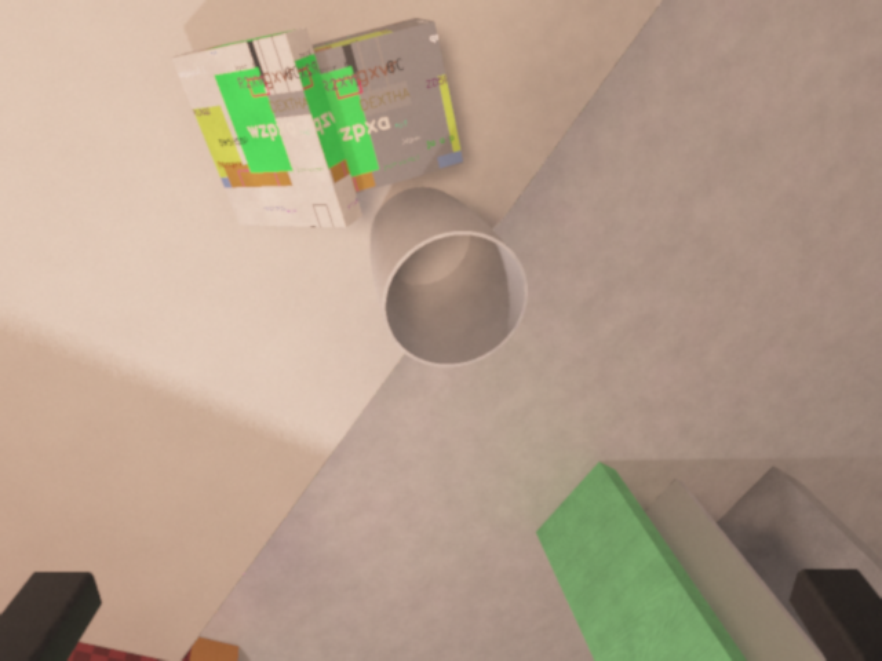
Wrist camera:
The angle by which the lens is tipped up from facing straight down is 31 deg.
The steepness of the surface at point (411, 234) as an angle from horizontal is 89 deg.
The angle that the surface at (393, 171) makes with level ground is 0 deg.
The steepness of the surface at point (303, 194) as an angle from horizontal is 43 deg.
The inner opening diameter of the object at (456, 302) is 0.092m.
